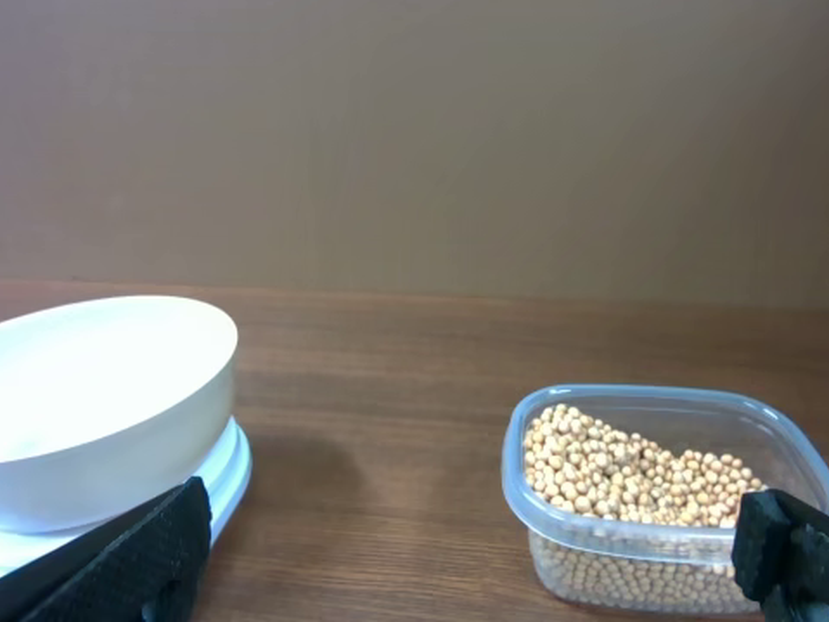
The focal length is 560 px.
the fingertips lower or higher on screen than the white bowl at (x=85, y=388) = Lower.
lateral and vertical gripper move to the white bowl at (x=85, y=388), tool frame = Left by 26.0 cm and down by 12.7 cm.
